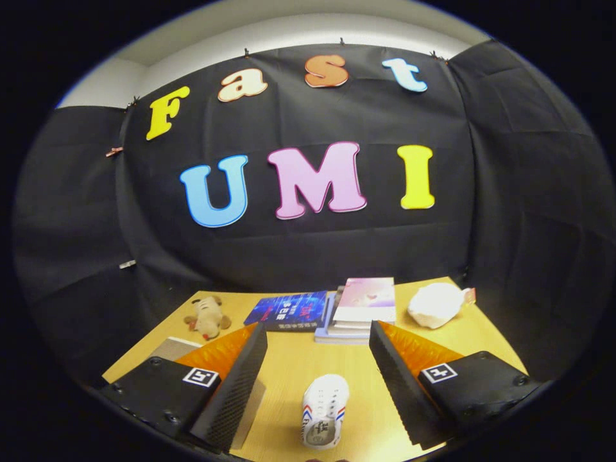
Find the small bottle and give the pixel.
Not found

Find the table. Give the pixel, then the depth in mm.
[481, 333], 351mm

